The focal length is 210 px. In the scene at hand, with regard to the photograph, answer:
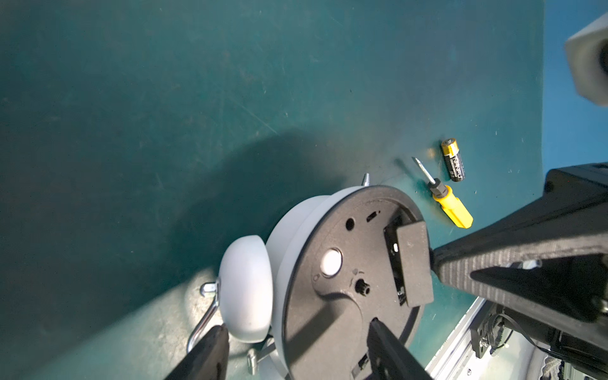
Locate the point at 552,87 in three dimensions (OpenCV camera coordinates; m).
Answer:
(0.462, -0.200, 0.390)

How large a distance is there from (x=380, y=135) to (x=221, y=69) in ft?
0.436

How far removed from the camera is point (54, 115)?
0.086 meters

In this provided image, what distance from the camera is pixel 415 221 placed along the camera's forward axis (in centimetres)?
12.5

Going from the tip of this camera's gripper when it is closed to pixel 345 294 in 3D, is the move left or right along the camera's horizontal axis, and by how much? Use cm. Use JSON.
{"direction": "right", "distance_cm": 2.3}

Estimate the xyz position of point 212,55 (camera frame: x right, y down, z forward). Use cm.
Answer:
(-4.6, -7.4, 11.3)

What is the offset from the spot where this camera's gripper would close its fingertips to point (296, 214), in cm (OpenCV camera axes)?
(-0.2, -4.4, 3.6)

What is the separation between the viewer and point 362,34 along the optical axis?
16.3 cm

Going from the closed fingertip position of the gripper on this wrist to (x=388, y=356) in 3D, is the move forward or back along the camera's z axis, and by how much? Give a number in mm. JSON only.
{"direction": "back", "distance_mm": 25}

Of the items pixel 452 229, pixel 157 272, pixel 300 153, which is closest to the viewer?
pixel 157 272

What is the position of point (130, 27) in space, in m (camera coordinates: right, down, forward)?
(-0.076, -0.074, 0.095)

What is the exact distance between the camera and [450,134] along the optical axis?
0.798 feet

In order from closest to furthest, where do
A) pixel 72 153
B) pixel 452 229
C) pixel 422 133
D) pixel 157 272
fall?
1. pixel 72 153
2. pixel 157 272
3. pixel 422 133
4. pixel 452 229

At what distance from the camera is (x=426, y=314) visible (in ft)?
0.843

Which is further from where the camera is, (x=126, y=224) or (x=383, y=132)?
(x=383, y=132)

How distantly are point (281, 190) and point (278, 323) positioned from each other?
0.242 feet

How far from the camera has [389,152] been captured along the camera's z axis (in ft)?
0.630

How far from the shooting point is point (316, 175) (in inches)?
6.07

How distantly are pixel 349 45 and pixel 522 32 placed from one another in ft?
1.164

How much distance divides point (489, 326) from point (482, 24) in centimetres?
39.8

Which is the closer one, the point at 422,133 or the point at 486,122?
the point at 422,133

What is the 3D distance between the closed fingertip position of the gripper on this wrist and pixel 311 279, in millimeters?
19

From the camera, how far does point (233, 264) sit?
0.093m

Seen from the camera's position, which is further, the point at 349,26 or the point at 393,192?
the point at 349,26

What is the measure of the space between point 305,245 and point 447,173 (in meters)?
0.235

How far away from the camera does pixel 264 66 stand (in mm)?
127

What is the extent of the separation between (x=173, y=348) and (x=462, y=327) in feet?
1.256
